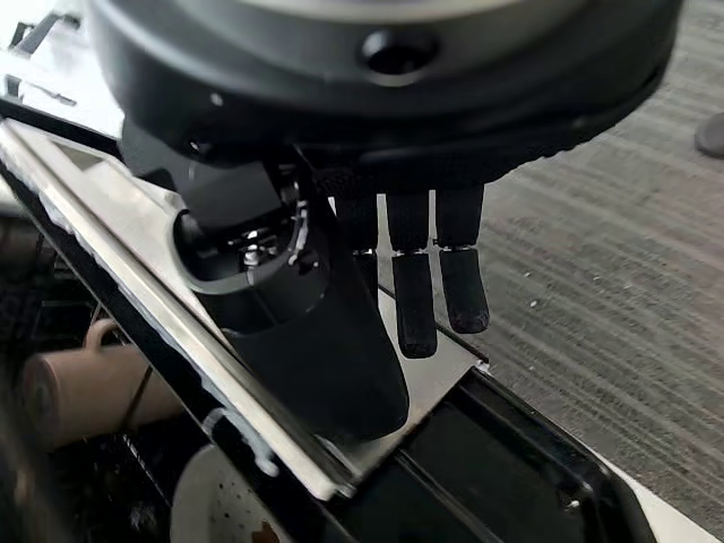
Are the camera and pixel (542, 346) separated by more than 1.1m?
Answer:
No.
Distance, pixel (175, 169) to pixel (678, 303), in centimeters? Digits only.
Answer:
66.3
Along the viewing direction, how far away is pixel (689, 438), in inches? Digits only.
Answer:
19.1
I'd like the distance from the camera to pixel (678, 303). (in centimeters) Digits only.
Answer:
49.6
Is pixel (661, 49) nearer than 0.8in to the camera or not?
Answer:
No.
